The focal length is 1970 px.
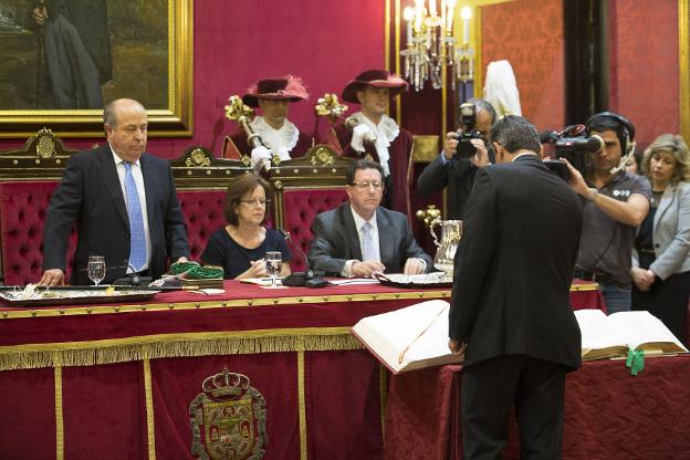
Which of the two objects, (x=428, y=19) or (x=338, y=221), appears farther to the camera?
(x=428, y=19)

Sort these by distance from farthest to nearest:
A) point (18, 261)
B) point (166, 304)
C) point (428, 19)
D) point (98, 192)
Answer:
point (428, 19), point (18, 261), point (98, 192), point (166, 304)

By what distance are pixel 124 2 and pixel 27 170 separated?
93.0 inches

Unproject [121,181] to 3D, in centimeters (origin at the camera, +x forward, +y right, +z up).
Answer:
(961, -109, 23)

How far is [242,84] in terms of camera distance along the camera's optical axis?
14266 mm

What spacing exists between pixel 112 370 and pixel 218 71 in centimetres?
678

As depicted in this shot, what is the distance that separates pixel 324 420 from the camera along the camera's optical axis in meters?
8.20

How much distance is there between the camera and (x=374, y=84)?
13.6m

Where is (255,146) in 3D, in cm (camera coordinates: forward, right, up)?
(1280, -58, 54)

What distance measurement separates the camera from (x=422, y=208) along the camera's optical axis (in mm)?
15008

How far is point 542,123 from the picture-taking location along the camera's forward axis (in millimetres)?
15953

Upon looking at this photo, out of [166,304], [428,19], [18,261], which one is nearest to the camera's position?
[166,304]

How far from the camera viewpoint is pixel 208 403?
7836mm

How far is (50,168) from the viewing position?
11586 mm

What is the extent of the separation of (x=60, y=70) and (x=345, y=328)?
18.6ft

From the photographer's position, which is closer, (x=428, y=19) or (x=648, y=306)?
(x=648, y=306)

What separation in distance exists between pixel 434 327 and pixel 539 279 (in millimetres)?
1179

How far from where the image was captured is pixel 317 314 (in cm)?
811

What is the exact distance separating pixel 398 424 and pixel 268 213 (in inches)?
150

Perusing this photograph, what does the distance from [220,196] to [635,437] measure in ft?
18.2

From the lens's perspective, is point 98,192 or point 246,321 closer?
point 246,321

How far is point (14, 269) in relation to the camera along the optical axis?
11.4 meters

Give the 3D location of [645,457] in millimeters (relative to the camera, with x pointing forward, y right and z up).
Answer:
(7172, 1093, -827)
